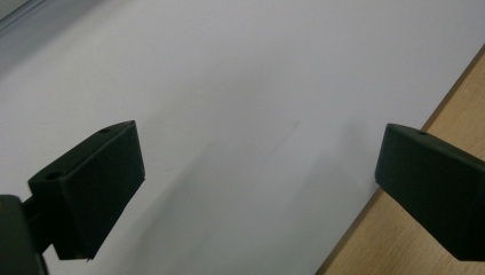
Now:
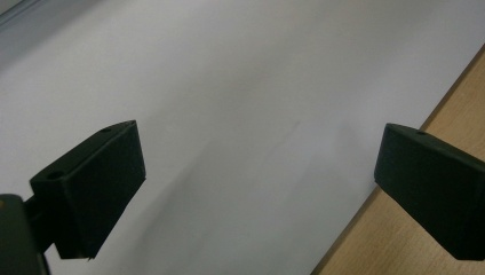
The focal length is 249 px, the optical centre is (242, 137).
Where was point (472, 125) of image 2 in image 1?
[477, 123]
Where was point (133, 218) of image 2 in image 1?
[132, 222]
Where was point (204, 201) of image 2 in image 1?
[203, 203]
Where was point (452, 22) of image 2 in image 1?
[454, 18]
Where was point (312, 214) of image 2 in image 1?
[314, 216]
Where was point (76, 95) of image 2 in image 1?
[74, 99]
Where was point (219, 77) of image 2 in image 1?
[217, 78]
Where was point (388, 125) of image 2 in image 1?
[389, 125]
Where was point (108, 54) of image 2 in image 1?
[106, 57]
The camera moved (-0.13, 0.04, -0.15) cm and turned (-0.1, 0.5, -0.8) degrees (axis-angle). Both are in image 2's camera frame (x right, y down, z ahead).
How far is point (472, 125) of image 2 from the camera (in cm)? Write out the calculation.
In image 1: (477, 123)
Lens distortion: small
Without the rotation = (477, 123) rotated by (0.1, -0.5, 0.8) degrees = (473, 126)
Disparity in x = 473 - 472 = 1 px, too small to triangulate
Estimated depth ~ 12.3 cm
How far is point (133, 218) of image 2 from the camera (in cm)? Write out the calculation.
In image 1: (132, 222)
Lens distortion: small
Without the rotation = (132, 222) rotated by (0.1, -0.5, 0.8) degrees = (128, 220)
Disparity in x = 128 - 133 = -5 px, too small to triangulate
Estimated depth ~ 11.4 cm
